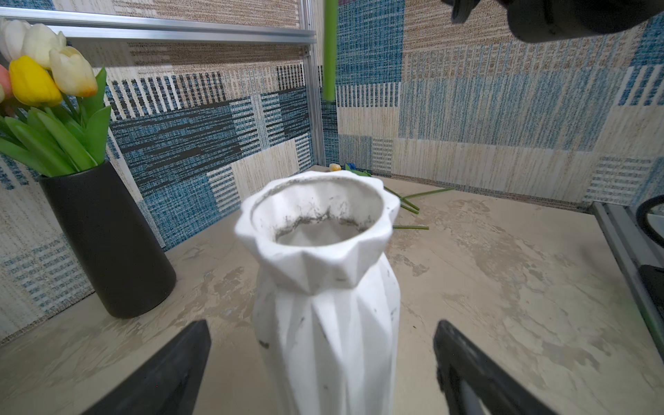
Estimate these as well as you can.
### By how much, and which way, is the black vase seen at (130, 271) off to the side of the gripper?
1. right by 269 mm 2. left by 269 mm
2.

### Looking at the image, how far left or right of the fingertips is the white faceted vase seen at (314, 225)?
Left by 1 mm.

### Would the hand remain short of the white faceted vase seen at (314, 225) following a 27 mm forward move along its axis?
1. Yes 2. No
1.

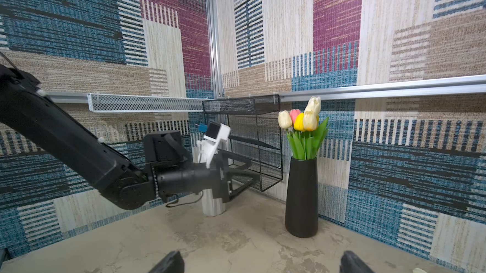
### By how much, and which way, is the pink tulip seen at (294, 113) off to the side of the gripper?
1. left by 94 mm 2. right by 94 mm
2.

### Would the hand remain short of the pink tulip seen at (294, 113) following a 200 mm forward move along its axis?
1. Yes 2. No
1.

